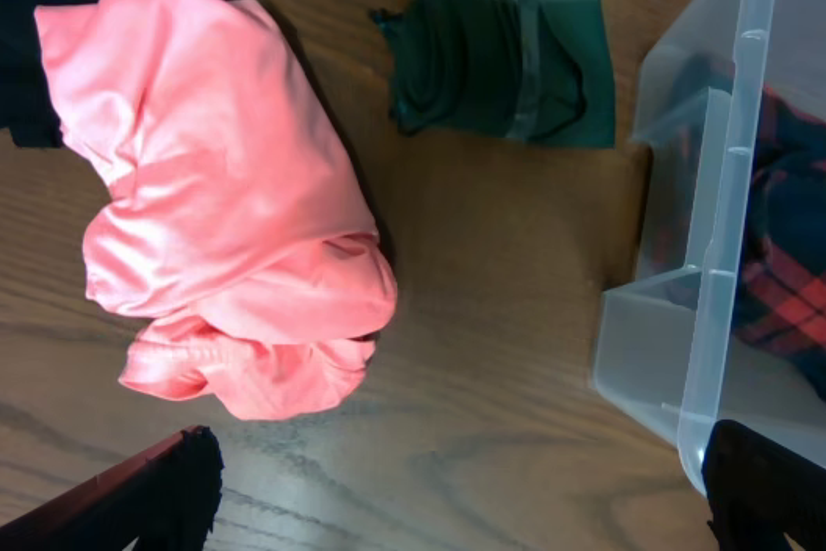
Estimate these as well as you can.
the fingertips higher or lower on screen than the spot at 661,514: higher
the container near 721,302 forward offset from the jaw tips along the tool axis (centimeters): 10.0
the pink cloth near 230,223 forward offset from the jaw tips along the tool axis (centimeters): 16.0
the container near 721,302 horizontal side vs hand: right
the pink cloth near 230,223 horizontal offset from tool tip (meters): left by 0.107
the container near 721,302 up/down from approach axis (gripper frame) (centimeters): down by 2.5
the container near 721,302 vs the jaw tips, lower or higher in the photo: higher
